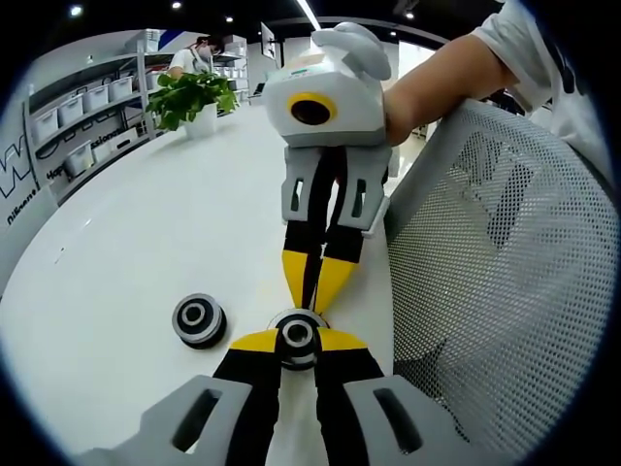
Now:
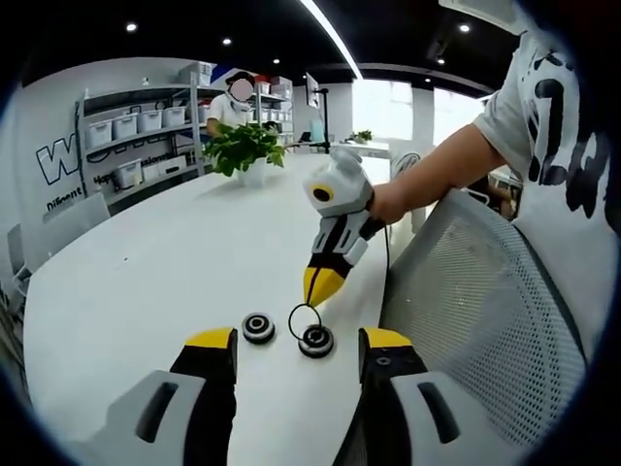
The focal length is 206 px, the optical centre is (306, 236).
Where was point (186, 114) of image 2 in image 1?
[134, 84]
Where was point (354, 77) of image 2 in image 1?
[313, 30]
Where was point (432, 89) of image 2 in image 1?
[397, 43]
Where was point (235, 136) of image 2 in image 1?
[179, 85]
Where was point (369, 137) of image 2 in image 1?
hidden
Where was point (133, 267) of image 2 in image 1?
[69, 256]
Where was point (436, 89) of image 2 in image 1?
[401, 43]
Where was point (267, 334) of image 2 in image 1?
[211, 333]
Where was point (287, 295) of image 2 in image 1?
[242, 257]
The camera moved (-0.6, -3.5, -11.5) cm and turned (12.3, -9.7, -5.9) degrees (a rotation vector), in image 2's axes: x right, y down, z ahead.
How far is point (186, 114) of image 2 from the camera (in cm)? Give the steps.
Match in image 1: (134, 84)
Lens distortion: too large to triangulate
Estimated depth: about 199.8 cm
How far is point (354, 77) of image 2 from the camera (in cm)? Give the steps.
Match in image 1: (313, 30)
Lens distortion: too large to triangulate
Estimated depth: about 415.9 cm
